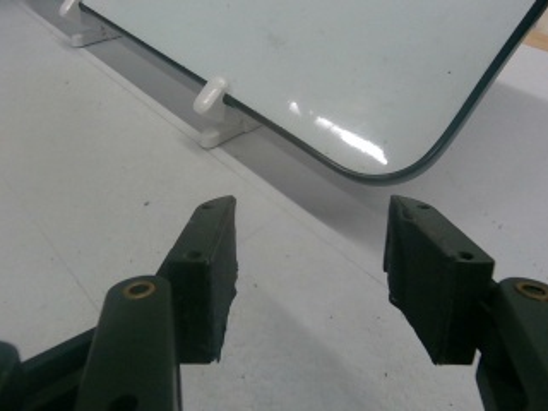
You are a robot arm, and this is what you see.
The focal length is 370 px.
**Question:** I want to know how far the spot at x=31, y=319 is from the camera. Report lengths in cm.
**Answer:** I'd estimate 14.6 centimeters.

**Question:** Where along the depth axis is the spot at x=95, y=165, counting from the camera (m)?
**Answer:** Approximately 0.206 meters.

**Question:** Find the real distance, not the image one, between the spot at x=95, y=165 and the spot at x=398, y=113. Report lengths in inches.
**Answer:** Approximately 6.3 inches.

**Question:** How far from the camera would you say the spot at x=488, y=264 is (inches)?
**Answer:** About 2.7 inches from the camera.

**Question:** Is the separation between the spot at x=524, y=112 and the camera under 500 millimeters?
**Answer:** yes

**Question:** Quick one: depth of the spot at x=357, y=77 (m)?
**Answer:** Maybe 0.168 meters.

